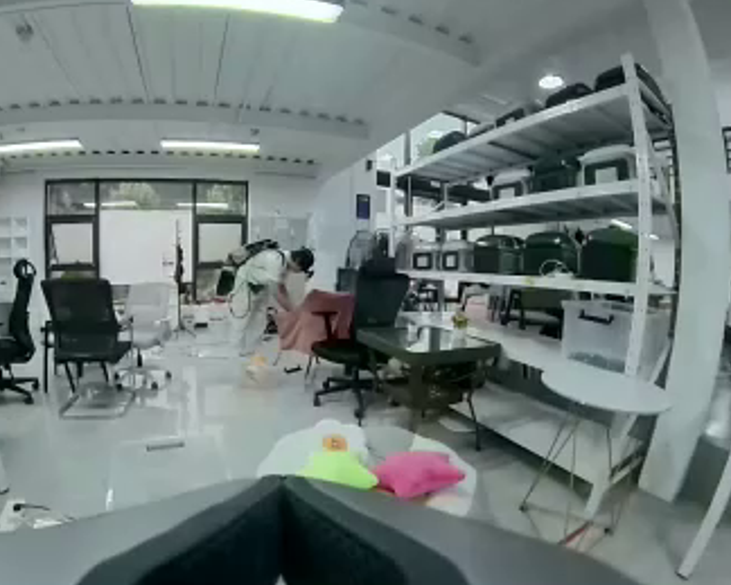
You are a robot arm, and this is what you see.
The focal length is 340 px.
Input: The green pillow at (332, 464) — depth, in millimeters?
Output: around 1219 millimeters
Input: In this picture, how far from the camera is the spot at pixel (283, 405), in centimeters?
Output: around 246.6 centimeters
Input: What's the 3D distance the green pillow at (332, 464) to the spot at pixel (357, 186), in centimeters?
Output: around 602.3 centimeters
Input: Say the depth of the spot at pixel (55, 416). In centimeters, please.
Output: around 166.2 centimeters
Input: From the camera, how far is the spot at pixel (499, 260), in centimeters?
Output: around 214.6 centimeters
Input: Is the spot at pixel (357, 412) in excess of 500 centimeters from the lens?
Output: no
